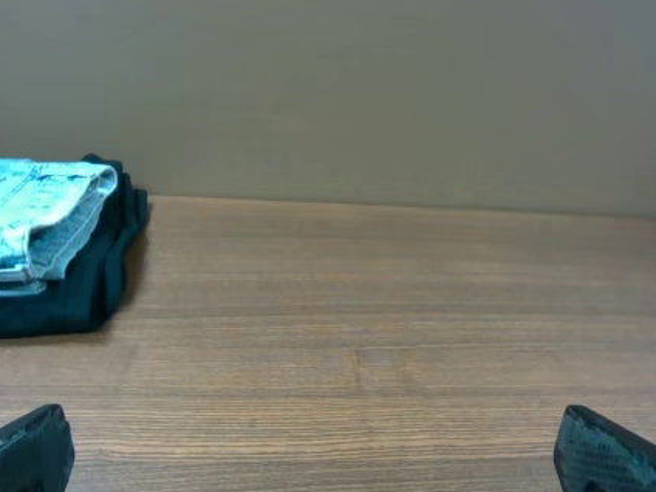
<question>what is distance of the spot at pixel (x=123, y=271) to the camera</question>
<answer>16.3 inches</answer>
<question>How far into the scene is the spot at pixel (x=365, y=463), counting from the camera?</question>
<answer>11.7 inches</answer>
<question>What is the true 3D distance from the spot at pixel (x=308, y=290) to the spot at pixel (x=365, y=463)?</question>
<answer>7.3 inches</answer>
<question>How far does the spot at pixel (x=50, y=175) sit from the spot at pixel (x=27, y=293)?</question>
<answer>5.1 inches</answer>
